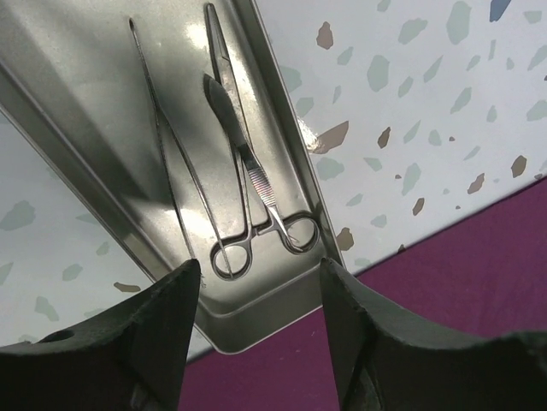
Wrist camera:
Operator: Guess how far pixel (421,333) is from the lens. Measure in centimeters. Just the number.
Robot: 7.1
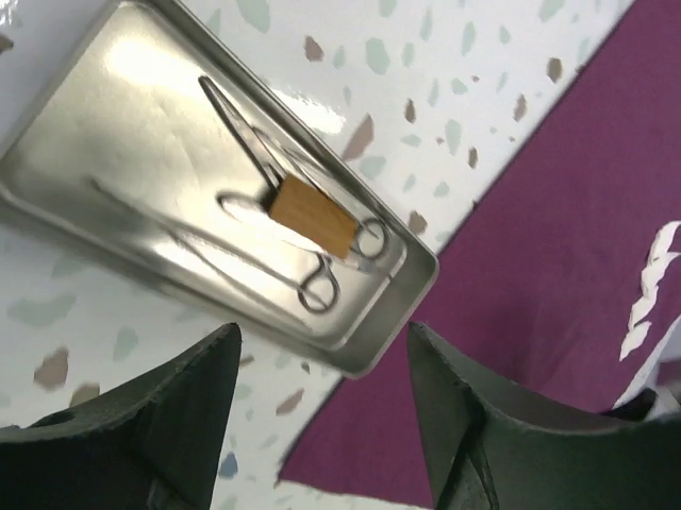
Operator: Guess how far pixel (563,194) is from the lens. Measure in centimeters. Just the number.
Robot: 34.7
